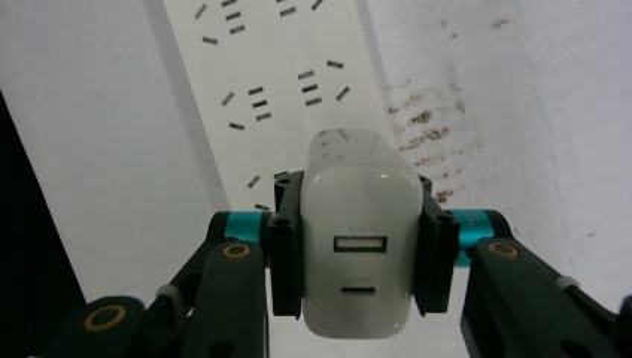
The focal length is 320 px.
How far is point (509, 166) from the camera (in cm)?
17.3
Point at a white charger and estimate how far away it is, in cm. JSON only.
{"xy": [358, 252], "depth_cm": 8.4}
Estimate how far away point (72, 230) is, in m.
0.210
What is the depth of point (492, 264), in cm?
6.5
